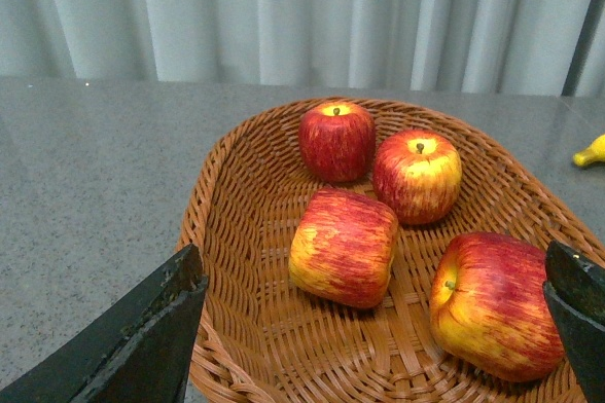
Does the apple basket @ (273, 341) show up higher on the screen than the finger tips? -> no
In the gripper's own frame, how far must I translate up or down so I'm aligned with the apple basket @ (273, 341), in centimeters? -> down: 13.9 cm
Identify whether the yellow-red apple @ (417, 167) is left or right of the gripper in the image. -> right
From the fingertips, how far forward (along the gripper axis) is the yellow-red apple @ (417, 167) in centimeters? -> 18.0 cm
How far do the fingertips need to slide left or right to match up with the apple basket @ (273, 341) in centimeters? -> left: 4.1 cm
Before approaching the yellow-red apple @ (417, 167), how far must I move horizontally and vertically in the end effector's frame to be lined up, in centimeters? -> right: 5.6 cm, down: 8.3 cm
